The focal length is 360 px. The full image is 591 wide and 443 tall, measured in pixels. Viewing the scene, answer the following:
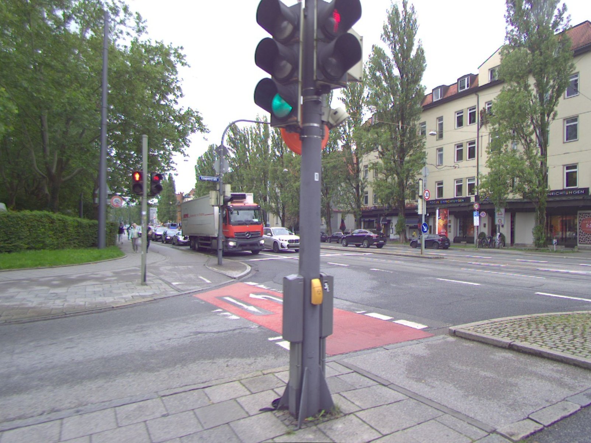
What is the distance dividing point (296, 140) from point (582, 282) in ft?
35.9

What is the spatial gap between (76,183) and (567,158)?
170 feet

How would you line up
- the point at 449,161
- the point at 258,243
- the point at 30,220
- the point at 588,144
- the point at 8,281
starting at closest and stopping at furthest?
the point at 8,281 → the point at 30,220 → the point at 258,243 → the point at 588,144 → the point at 449,161

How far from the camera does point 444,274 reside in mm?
11901

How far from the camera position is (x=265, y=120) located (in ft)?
9.11

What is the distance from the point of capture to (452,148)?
4606cm

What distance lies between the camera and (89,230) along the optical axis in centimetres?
2093

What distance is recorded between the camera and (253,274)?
11850 millimetres

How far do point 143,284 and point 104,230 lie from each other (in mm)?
15179

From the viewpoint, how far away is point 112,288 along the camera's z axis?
8751 mm

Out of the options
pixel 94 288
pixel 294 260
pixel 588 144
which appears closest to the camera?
pixel 294 260

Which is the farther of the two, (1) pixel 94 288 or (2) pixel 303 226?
(1) pixel 94 288

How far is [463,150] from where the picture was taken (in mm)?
44637

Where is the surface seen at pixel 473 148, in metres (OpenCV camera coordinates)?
(21.42, -8.43, 43.28)

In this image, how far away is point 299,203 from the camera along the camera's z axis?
9.12 ft

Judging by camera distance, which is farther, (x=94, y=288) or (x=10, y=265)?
(x=10, y=265)

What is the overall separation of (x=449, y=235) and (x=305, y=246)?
47.6m

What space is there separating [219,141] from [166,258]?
5427 mm

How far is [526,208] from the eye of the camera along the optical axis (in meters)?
37.7

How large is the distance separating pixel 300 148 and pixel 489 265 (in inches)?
553

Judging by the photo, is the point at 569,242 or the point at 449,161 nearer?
the point at 569,242

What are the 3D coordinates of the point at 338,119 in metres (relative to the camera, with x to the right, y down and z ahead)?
(0.32, -0.74, 2.75)

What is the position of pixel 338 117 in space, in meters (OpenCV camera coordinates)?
(0.33, -0.78, 2.83)
